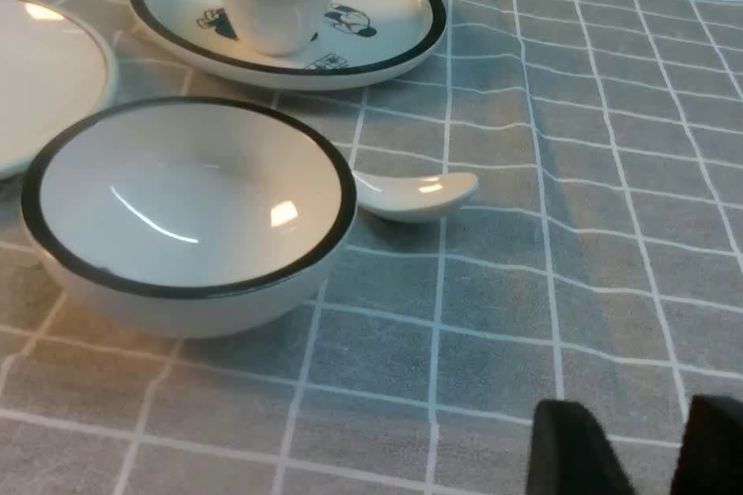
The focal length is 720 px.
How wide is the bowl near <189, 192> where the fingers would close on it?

0.11 metres.

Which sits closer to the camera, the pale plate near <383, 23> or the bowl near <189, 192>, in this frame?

The bowl.

